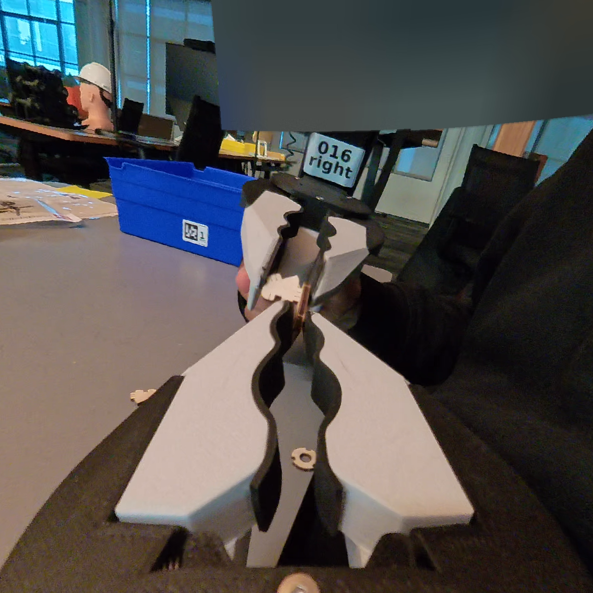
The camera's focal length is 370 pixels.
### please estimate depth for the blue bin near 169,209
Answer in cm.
54.8 cm

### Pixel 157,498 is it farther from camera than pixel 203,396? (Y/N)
N

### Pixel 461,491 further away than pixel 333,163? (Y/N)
N

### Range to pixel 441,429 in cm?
7.7 cm

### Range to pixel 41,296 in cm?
35.6 cm

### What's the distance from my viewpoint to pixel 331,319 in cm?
29.6 cm

